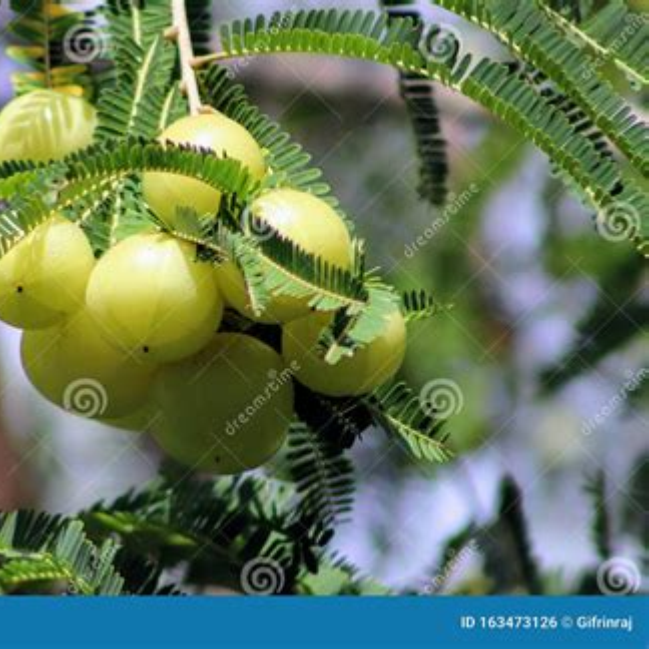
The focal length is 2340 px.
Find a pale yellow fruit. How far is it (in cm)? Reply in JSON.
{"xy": [225, 405], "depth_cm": 51.6}
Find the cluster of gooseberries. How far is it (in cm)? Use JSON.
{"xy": [171, 303], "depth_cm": 49.1}
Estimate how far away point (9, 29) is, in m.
0.587
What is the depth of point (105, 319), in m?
0.499
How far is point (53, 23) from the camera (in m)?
0.583
